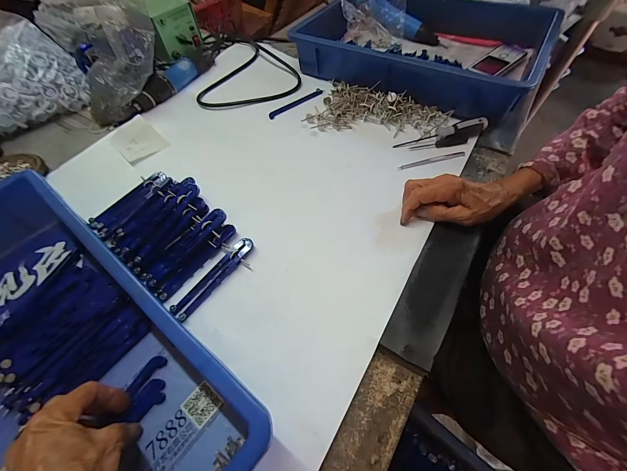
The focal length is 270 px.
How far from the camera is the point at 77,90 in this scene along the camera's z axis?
1.835 feet

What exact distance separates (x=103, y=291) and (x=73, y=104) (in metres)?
0.50

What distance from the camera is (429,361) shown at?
259 millimetres

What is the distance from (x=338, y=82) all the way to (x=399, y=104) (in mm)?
147

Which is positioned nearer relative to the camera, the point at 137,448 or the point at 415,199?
the point at 137,448

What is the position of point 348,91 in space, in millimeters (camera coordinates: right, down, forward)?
(66, -272, 518)

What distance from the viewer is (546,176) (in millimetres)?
325

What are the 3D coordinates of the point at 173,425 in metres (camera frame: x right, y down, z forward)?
(-0.126, 0.170, 0.246)

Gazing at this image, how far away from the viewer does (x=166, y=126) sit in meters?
0.50

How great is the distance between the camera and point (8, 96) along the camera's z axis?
1.644 feet

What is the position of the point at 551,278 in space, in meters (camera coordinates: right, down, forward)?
(0.223, 0.040, 0.256)

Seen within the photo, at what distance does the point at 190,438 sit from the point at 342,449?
0.434ft

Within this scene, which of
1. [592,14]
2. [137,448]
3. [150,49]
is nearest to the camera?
[137,448]

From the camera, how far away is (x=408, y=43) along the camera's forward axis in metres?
0.61

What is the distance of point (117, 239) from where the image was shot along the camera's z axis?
14.12 inches

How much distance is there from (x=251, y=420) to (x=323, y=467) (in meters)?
0.09

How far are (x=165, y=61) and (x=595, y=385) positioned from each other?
89.8 cm

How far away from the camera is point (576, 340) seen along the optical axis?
7.24 inches

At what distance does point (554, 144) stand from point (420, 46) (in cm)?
40.9

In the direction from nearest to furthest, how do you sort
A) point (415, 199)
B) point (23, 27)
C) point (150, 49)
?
1. point (415, 199)
2. point (150, 49)
3. point (23, 27)

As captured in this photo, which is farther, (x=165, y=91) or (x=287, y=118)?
(x=165, y=91)

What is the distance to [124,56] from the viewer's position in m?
0.49

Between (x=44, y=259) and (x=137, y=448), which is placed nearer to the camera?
(x=137, y=448)
